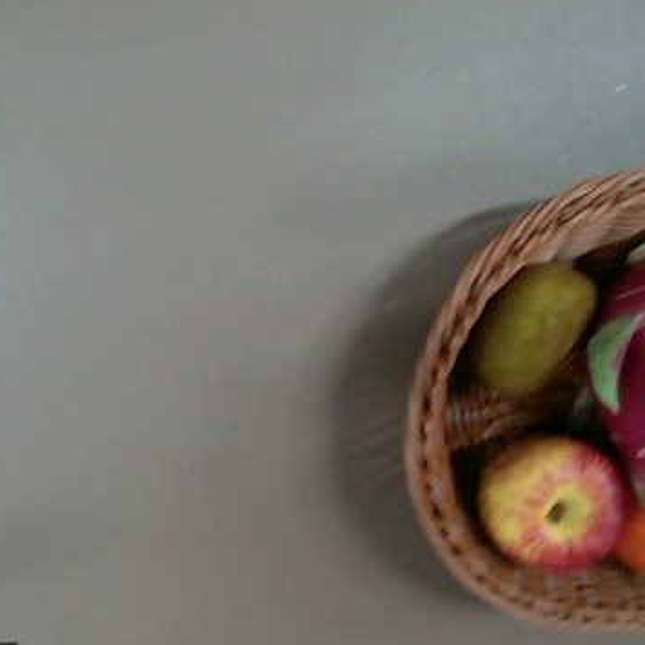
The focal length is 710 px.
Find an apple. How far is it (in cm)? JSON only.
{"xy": [551, 493], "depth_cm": 34.9}
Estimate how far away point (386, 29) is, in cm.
35.5
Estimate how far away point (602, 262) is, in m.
0.38
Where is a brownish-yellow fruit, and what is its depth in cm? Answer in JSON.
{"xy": [540, 315], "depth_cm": 33.2}
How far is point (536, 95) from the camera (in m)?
0.37
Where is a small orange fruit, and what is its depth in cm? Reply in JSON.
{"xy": [640, 547], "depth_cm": 36.8}
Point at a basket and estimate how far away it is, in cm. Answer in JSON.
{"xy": [591, 224], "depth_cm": 34.4}
